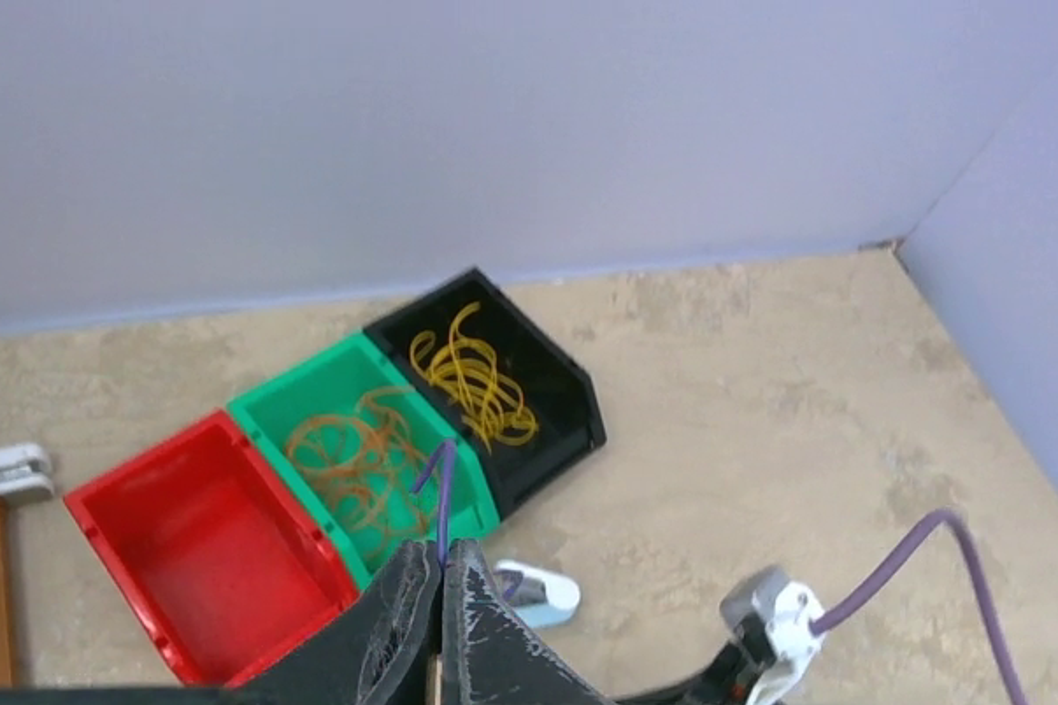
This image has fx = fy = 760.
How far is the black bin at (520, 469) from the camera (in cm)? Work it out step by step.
Real size: about 18.2 cm
Opposite edges: (430, 292), (563, 471)
Apparent size = sqrt((563 - 430)^2 + (471 - 292)^2) = 223 px
Depth = focal length * real size / apparent size = 760 * 18.2 / 223 = 62.0 cm
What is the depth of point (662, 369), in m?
0.72
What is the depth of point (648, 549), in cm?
61.7
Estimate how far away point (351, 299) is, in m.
0.71
